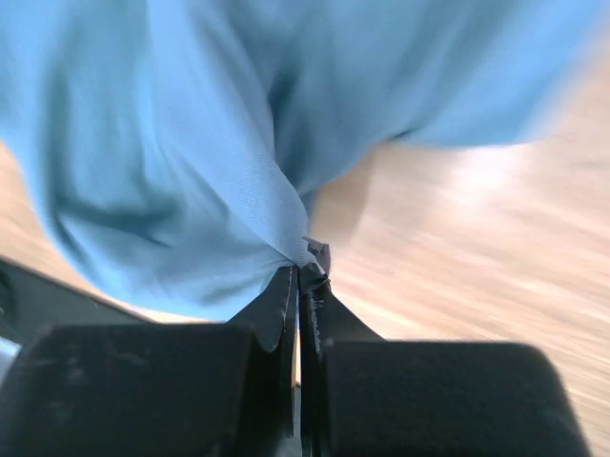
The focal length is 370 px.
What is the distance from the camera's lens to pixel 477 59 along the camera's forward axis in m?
0.167

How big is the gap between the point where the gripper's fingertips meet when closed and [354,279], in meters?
0.115

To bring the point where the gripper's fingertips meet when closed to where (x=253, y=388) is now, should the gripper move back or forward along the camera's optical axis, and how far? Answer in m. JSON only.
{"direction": "back", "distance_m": 0.108}

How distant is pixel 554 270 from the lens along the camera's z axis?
22.4cm

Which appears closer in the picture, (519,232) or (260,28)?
(260,28)

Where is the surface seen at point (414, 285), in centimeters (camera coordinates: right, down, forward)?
(7.2, 3.8, 24.9)

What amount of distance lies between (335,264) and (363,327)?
6.72 inches

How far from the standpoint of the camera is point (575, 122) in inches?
7.34

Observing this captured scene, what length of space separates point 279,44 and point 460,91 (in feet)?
0.294

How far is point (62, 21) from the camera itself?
18.3 centimetres

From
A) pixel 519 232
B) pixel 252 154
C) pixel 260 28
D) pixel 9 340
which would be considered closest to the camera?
pixel 252 154

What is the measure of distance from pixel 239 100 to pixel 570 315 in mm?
238

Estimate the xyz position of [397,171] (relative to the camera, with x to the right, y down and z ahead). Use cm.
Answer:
(5.3, -3.3, 21.7)

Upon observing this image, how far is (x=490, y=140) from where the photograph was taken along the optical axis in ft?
0.623

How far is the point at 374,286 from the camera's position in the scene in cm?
25.7

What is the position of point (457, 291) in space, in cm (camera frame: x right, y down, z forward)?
(10.0, 4.2, 24.4)

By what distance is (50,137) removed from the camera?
0.206 metres

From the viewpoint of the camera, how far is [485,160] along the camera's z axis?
8.03 inches

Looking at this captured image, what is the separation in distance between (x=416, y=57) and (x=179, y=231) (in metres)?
0.157

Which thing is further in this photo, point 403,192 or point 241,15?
point 403,192

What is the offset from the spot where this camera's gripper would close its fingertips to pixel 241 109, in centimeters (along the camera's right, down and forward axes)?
(-2.6, -7.0, 1.3)

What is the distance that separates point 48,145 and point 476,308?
28.0 cm

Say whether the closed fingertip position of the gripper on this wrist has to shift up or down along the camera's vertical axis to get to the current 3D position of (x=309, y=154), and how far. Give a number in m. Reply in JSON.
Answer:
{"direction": "up", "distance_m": 0.057}

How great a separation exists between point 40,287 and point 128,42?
0.825 ft

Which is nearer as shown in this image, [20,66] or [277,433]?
[277,433]

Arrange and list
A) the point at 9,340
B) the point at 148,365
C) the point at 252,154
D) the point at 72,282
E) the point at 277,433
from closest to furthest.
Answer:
1. the point at 148,365
2. the point at 277,433
3. the point at 252,154
4. the point at 72,282
5. the point at 9,340

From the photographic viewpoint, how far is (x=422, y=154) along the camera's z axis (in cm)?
21.0
